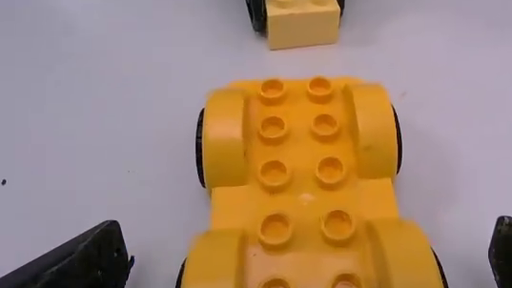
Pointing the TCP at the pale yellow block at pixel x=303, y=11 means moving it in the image up.
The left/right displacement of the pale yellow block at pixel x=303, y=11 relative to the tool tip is 2 millimeters left.
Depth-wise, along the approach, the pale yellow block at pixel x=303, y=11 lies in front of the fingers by 93 millimeters.
